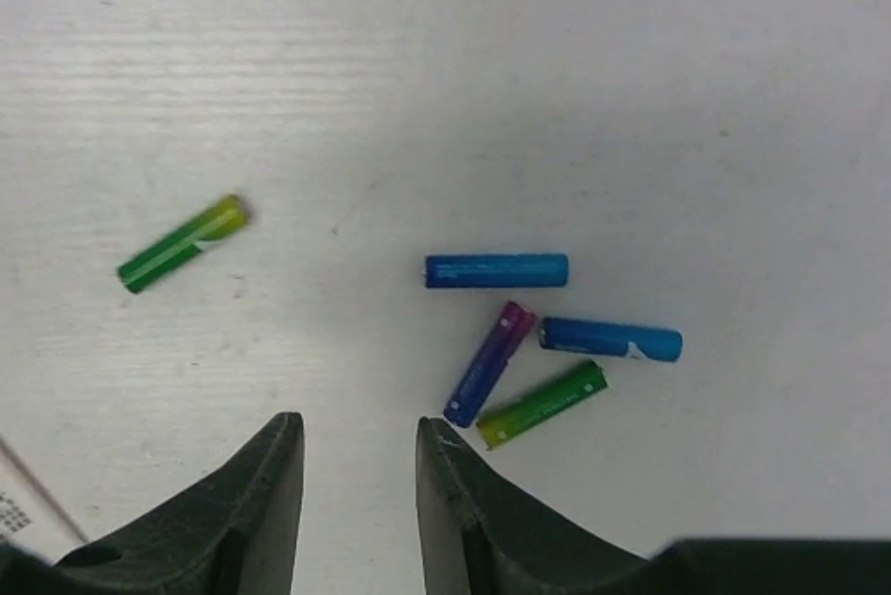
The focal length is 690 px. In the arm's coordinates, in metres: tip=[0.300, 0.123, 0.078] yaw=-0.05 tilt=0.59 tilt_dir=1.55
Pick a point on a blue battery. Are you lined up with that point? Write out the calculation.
Blue battery: at (465, 269)
Going straight down, the gripper lands at: (364, 335)
Offset right in the image ≈ 0.030 m
Offset up in the image ≈ 0.023 m
Image right, in the arm's axes = (cos(yaw), sin(yaw)) = (cos(-0.05), sin(-0.05)) = (0.999, -0.050)
Image up, in the arm's axes = (-sin(yaw), cos(yaw)) = (0.050, 0.999)
Move = offset right × image right + offset up × image up = 0.030 × (0.999, -0.050) + 0.023 × (0.050, 0.999) = (0.031, 0.021) m
Target = tip + move = (0.300, 0.123) + (0.031, 0.021) = (0.331, 0.144) m
Length of the move = √(0.031² + 0.021²) = 0.037 m
Lined up (within 0.02 m)? 0.037 ≥ 0.02, so no
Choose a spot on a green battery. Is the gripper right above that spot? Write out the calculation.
Green battery: at (586, 379)
Going straight down, the gripper lands at: (364, 335)
Offset right in the image ≈ 0.070 m
Offset up in the image ≈ -0.013 m
Image right, in the arm's axes = (cos(yaw), sin(yaw)) = (cos(-0.05), sin(-0.05)) = (0.999, -0.050)
Image up, in the arm's axes = (-sin(yaw), cos(yaw)) = (0.050, 0.999)
Move = offset right × image right + offset up × image up = 0.070 × (0.999, -0.050) + (-0.013) × (0.050, 0.999) = (0.069, -0.016) m
Target = tip + move = (0.300, 0.123) + (0.069, -0.016) = (0.369, 0.107) m
Length of the move = √(0.069² + (-0.016)²) = 0.071 m
Lined up (within 0.02 m)? 0.071 ≥ 0.02, so no
